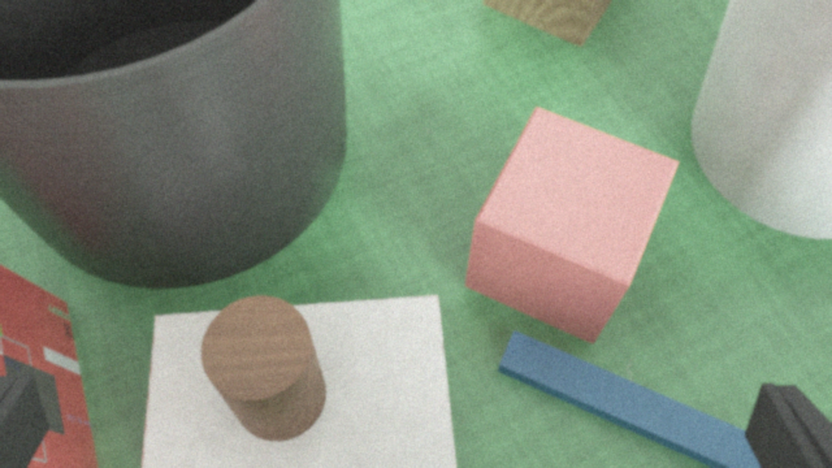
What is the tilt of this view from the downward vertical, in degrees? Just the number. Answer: 29
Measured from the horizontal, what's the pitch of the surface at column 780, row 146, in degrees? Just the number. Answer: 83
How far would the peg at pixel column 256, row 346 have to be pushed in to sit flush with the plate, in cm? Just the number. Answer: 3
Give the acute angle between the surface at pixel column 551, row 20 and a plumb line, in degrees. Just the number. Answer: 0
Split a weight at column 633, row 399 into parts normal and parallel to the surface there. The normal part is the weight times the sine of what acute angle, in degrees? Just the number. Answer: 90
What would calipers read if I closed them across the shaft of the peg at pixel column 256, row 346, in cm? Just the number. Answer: 2
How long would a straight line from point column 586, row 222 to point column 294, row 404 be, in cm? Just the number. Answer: 7
